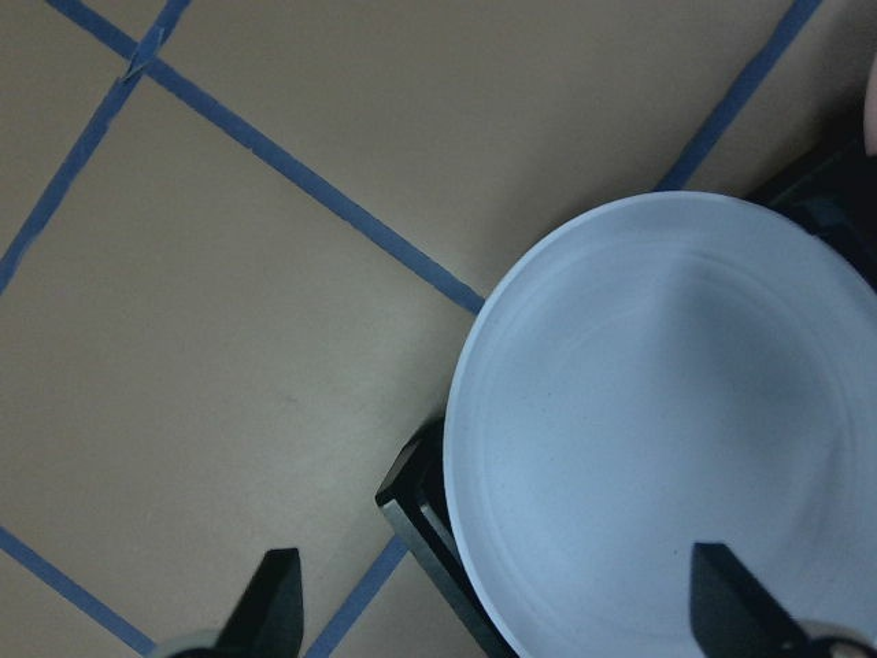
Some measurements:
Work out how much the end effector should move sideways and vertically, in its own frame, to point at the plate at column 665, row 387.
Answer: Right 8.5 cm, then up 2.1 cm
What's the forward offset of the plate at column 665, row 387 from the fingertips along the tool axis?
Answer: ~11.9 cm
